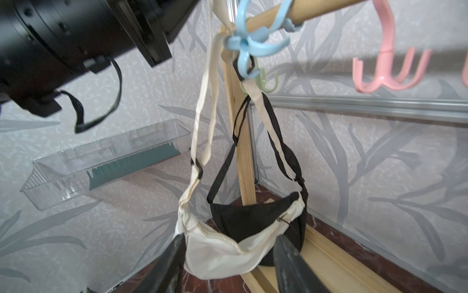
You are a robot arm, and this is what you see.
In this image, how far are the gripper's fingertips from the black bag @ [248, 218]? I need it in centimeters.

43.6 cm

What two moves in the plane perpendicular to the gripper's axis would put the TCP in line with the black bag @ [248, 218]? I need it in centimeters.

right 5.8 cm / down 31.5 cm

